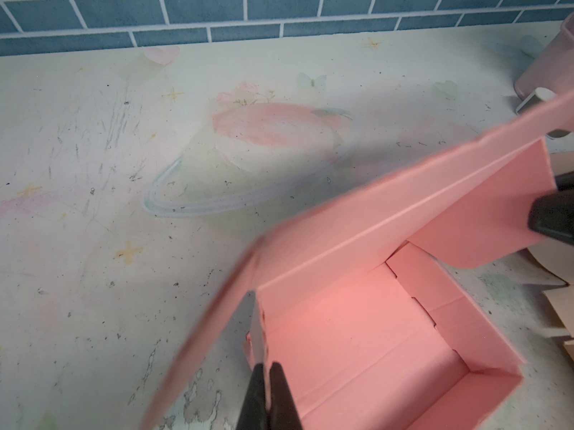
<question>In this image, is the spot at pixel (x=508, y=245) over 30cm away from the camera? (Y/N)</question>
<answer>N</answer>
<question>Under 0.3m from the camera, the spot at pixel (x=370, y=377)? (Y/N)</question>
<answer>Y</answer>
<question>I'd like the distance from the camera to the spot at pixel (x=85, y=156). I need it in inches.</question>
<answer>approx. 10.6in</answer>
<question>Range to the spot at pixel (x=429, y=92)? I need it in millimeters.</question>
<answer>approx. 385mm</answer>
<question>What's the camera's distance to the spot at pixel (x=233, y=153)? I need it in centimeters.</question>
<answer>approx. 29.2cm</answer>
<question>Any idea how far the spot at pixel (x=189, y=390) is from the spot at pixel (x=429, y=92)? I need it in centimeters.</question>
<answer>approx. 45.5cm</answer>
